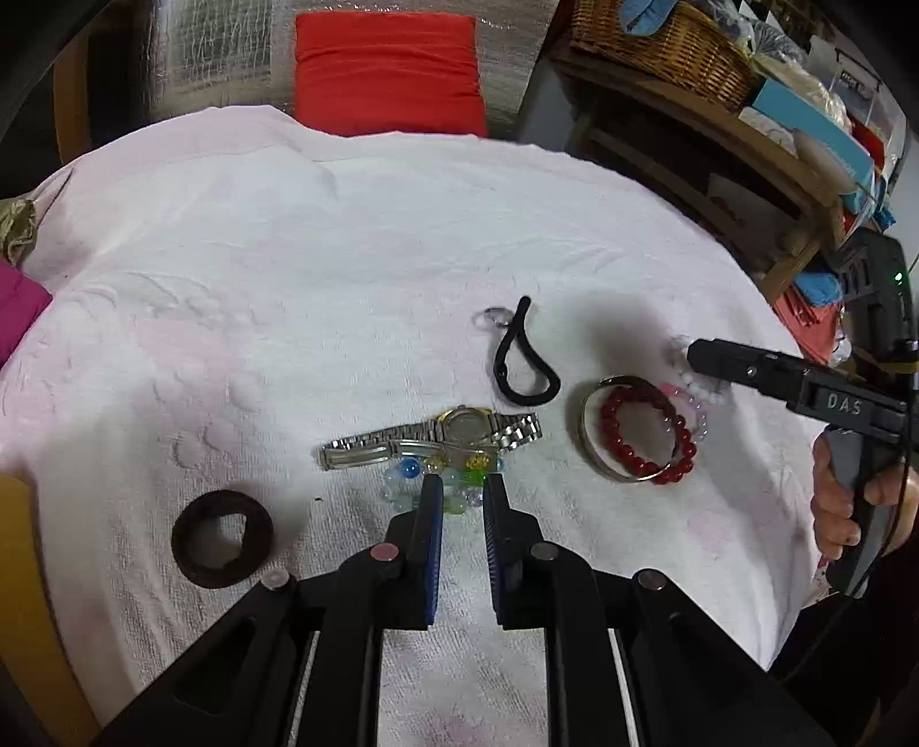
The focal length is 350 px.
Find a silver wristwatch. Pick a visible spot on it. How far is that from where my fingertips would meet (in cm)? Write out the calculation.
Where the fingertips would meet: pixel (458, 487), depth ≈ 13.1 cm
Silver wristwatch: pixel (464, 431), depth ≈ 16.7 cm
Ahead = object depth − fingertip depth = 16.7 − 13.1 = 3.6 cm
Right of the fingertips ≈ 0.3 cm
Down from the fingertips ≈ -1.8 cm
Straight-line distance = √(ahead² + right² + down²) = √(3.6² + 0.3² + (-1.8)²) = 4.0 cm
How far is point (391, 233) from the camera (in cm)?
24.9
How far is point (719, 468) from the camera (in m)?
0.187
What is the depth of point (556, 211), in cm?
33.3
